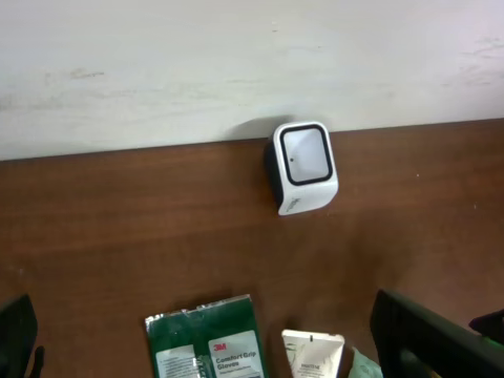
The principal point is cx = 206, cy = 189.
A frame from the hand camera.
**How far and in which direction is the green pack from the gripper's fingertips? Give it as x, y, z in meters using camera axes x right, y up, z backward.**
[-0.002, -0.158, -0.342]

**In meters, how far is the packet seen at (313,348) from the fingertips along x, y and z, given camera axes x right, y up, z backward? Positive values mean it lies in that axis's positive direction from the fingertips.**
[0.137, -0.165, -0.333]

